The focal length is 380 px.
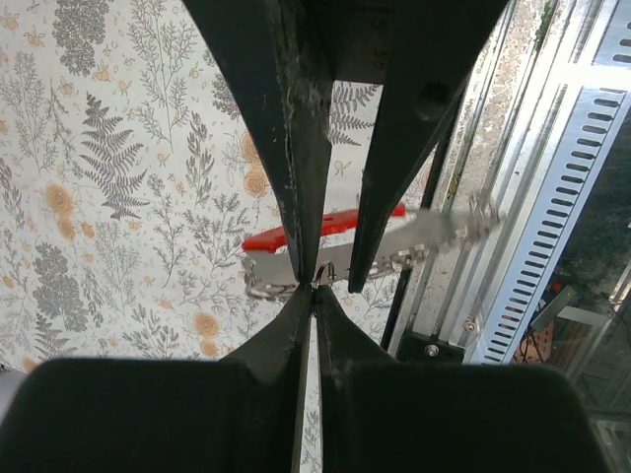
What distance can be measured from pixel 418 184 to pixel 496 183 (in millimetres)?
72

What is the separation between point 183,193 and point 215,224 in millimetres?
53

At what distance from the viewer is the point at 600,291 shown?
0.369m

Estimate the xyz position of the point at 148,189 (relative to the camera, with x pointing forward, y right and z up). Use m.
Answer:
(0.473, -0.210, 0.064)

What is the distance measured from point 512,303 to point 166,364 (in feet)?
1.396

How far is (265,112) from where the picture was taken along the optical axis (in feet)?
0.319

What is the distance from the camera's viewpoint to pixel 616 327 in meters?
0.377

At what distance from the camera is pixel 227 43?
3.31 inches

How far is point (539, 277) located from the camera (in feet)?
1.249

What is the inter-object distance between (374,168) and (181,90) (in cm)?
37.9

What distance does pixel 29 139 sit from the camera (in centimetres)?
49.7

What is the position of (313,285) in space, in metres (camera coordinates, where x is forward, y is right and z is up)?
(0.142, -0.002, -0.016)

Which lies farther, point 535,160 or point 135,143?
point 135,143

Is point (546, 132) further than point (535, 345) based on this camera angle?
No

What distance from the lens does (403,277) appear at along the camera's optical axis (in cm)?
42.7

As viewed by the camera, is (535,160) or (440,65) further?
(535,160)

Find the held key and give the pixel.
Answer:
[434,230]

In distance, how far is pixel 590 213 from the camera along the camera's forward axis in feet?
1.140
